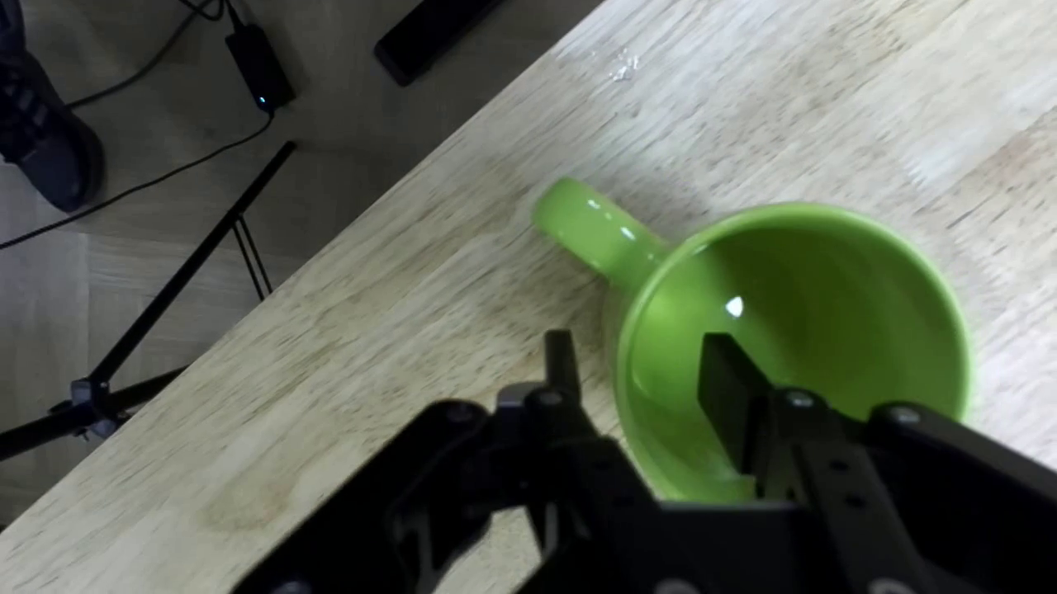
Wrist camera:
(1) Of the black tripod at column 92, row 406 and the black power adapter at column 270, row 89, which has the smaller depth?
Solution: the black tripod
